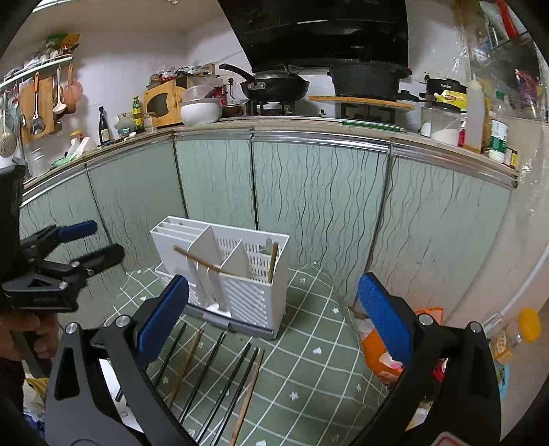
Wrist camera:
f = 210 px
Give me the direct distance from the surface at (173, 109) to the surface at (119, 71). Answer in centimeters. Looks like 55.4 cm.
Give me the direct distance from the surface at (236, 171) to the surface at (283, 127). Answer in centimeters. Looks like 25.6 cm.
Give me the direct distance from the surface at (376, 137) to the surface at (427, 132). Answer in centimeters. Looks like 21.1 cm.
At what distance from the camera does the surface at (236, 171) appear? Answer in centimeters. Its depth is about 77.1 cm.
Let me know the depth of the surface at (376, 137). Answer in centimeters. Roughly 48.5 cm.
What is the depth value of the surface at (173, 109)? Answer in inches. The surface at (173, 109) sits about 39.5 in away.
